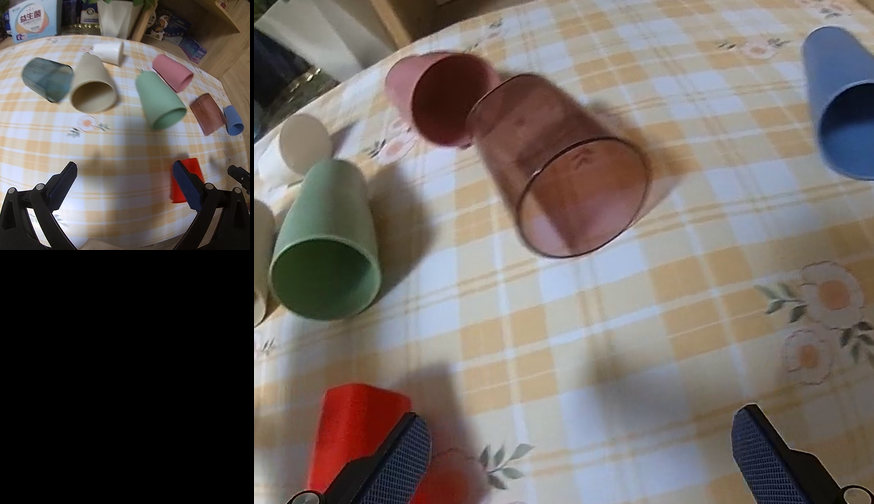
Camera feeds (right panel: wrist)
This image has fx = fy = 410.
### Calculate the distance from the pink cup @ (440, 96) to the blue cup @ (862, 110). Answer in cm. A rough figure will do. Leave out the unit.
32

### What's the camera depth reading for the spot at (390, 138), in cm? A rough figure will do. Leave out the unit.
34

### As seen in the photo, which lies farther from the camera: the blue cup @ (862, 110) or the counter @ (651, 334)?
blue cup

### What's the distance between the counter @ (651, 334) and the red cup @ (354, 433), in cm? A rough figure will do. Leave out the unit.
14

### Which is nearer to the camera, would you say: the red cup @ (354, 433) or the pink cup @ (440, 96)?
red cup

